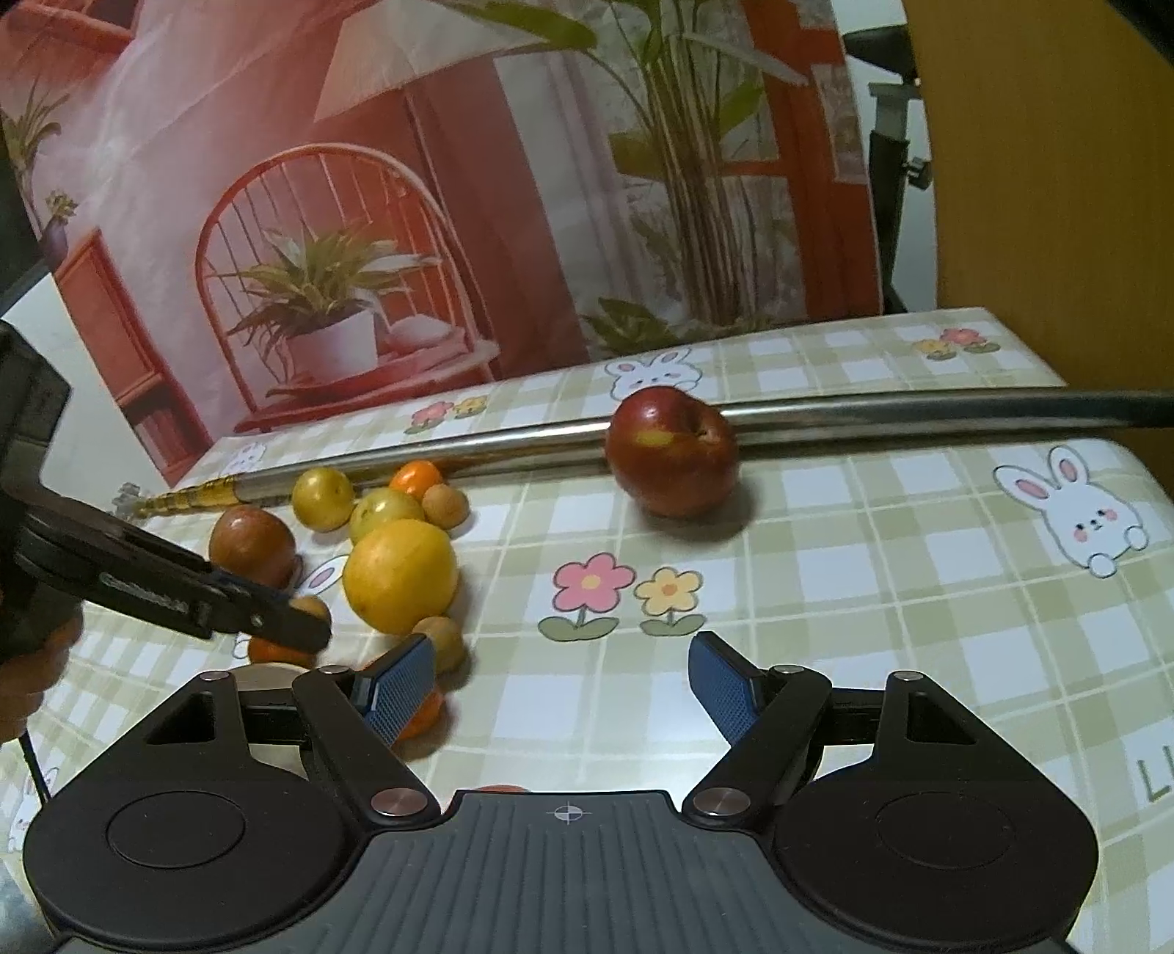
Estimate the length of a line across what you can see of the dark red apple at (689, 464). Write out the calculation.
True span ≈ 6.9 cm
Opposite edges: (610, 422), (734, 489)
Apparent span = √((734 − 610)² + (489 − 422)²) = 141 px
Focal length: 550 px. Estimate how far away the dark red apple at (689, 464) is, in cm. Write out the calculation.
Depth = focal length × true span / apparent span = 550 × 6.9 / 141 = 26.9 cm
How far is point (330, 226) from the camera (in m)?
0.574
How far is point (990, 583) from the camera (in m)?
0.189
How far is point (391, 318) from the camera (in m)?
0.660
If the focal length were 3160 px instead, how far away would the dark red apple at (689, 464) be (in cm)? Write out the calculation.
Depth = focal length × true span / apparent span = 3160 × 6.9 / 141 = 154.6 cm
